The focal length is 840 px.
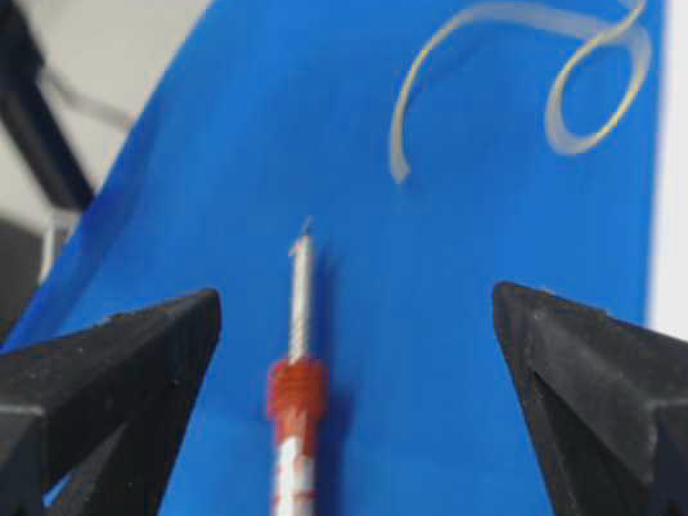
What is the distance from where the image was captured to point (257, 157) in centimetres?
47.3

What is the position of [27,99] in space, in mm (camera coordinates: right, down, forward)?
(-145, -73, 389)

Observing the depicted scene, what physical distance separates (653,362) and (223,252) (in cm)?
35.0

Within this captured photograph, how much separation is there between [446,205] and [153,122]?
18.7cm

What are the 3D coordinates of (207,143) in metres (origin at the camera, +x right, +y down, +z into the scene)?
(-0.078, -0.066, 0.485)

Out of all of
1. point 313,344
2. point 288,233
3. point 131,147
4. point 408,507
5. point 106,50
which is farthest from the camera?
point 106,50

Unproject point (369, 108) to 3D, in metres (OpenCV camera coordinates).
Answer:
(0.015, -0.087, 0.487)

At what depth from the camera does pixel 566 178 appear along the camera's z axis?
43.9 centimetres

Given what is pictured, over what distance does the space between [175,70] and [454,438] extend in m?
0.305

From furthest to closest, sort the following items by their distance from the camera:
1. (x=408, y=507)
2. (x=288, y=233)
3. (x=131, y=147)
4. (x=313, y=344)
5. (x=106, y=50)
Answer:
(x=106, y=50) > (x=131, y=147) > (x=288, y=233) > (x=313, y=344) > (x=408, y=507)

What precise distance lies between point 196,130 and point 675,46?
0.288 m

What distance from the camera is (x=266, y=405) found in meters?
0.376

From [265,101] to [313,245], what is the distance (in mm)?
118

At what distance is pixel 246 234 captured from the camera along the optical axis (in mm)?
439

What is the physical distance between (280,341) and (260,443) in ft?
0.172

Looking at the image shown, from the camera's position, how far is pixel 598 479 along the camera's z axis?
0.124 m

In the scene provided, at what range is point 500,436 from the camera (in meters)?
0.354

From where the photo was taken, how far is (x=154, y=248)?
17.36 inches

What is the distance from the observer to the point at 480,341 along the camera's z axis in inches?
15.11

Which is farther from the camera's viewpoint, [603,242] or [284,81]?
[284,81]

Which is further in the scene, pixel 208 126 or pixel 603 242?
pixel 208 126

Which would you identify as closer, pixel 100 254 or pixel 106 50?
pixel 100 254

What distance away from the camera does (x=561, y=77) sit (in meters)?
0.483
